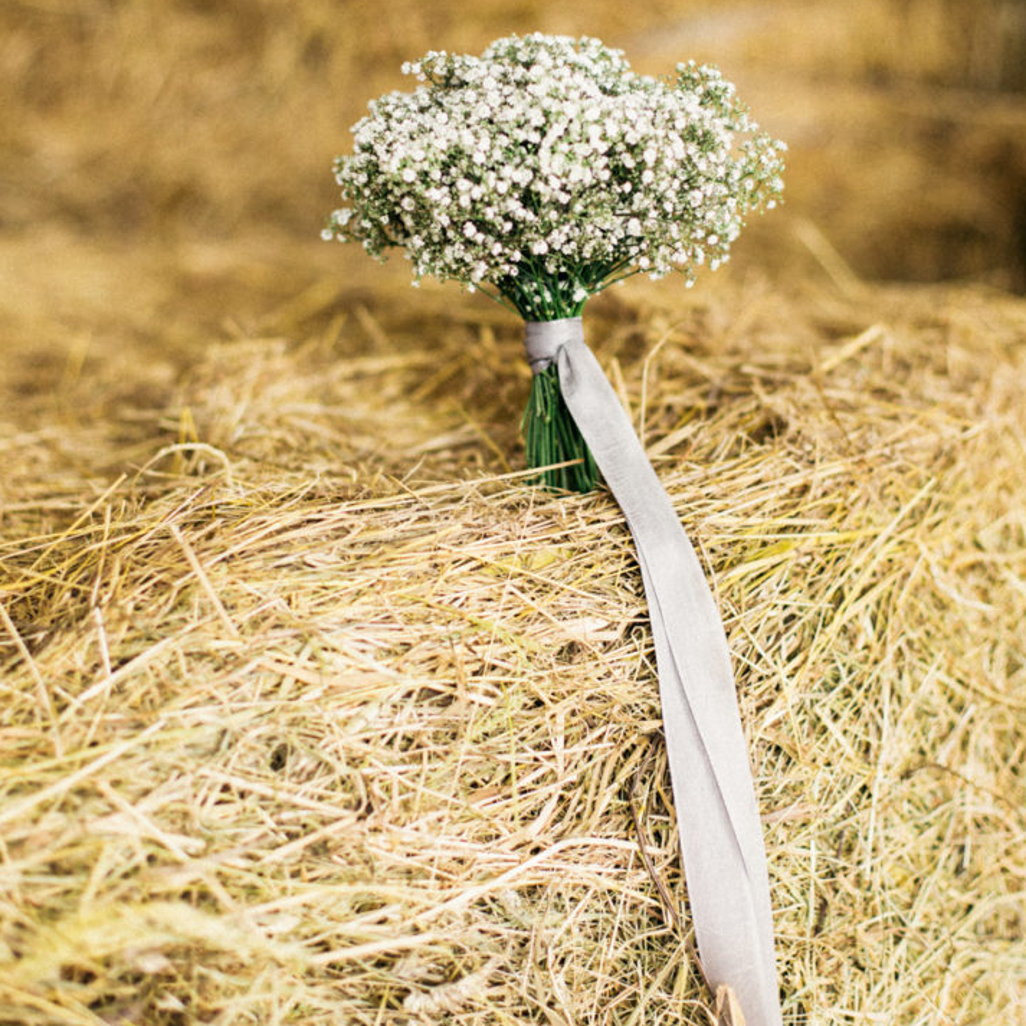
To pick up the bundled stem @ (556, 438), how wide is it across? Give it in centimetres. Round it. Approximately 3 centimetres.
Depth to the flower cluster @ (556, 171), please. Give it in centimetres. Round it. Approximately 68 centimetres.
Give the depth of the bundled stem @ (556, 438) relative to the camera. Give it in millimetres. Approximately 775 millimetres.
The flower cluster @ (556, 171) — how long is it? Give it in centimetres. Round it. Approximately 25 centimetres.
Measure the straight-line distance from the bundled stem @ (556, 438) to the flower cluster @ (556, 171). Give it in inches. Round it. Approximately 7 inches.
